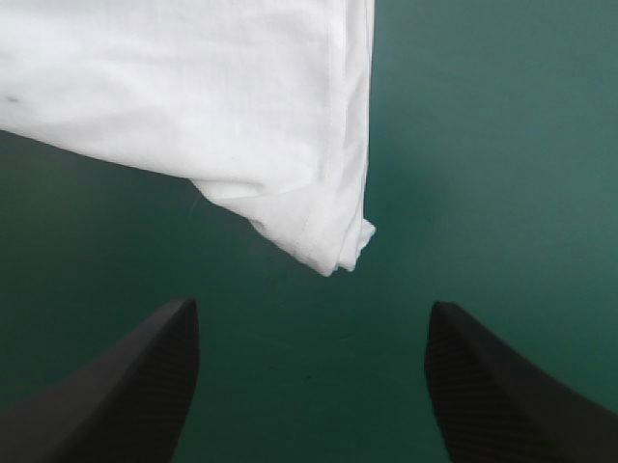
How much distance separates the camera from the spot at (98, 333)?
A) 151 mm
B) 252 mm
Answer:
B) 252 mm
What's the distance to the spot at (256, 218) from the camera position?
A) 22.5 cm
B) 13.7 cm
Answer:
A) 22.5 cm
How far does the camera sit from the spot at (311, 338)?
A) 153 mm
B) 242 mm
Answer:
B) 242 mm
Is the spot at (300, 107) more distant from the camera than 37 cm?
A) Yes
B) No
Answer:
B) No
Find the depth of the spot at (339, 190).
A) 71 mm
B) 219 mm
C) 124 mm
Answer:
B) 219 mm
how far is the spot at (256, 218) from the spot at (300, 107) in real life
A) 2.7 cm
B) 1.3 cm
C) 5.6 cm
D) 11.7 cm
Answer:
C) 5.6 cm
